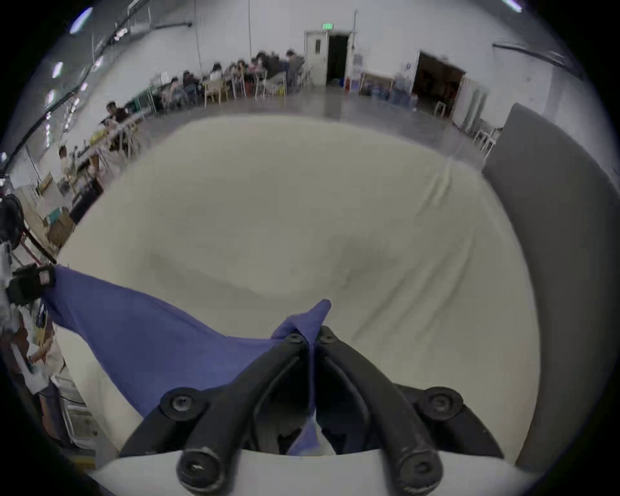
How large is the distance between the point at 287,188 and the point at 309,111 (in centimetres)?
393.9

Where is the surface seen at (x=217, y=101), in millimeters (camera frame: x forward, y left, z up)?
(3364, 2403, 3819)

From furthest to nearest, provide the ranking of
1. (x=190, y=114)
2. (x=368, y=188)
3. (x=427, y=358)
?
(x=190, y=114) → (x=368, y=188) → (x=427, y=358)

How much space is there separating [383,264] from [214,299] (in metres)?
0.373

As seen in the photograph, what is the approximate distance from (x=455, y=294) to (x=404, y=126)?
4.639m

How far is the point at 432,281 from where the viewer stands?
36.7 cm

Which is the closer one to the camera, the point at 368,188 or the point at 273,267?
the point at 273,267

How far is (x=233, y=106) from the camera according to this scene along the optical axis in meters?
3.851

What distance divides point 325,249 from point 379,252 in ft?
0.429

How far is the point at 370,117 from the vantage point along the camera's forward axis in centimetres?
341.6

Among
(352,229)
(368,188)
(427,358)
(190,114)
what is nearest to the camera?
(427,358)

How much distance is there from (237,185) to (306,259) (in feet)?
1.211

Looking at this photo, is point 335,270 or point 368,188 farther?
point 368,188

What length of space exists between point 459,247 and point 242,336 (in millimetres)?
611

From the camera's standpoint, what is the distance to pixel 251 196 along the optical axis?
1.715 ft

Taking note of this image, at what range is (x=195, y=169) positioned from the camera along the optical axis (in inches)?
25.61

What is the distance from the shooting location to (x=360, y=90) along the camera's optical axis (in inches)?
158.69

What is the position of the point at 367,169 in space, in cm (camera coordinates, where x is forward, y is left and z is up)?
(64.9, -22.4, 30.5)

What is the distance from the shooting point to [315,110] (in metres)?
3.384

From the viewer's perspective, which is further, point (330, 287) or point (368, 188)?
point (368, 188)

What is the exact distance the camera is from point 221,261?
38.8 centimetres

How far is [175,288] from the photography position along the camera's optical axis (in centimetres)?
33.9

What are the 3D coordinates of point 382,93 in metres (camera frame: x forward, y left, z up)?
(3.809, -2.101, 4.487)
